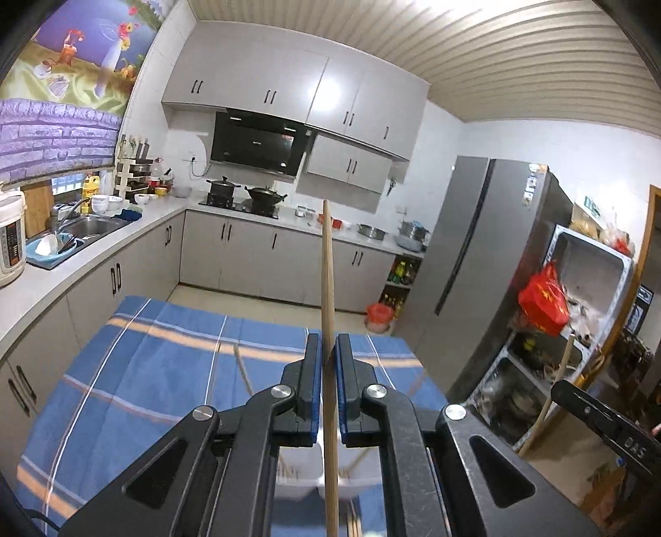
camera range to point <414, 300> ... 202.1cm
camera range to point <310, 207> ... 254.7cm
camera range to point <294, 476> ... 24.4cm
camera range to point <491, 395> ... 136.5cm
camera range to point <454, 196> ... 173.1cm
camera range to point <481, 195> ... 146.4cm
